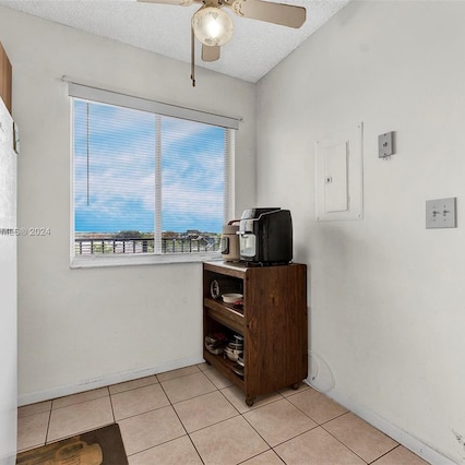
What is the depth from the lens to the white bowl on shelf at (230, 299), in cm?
228.3
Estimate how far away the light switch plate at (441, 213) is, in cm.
144.3
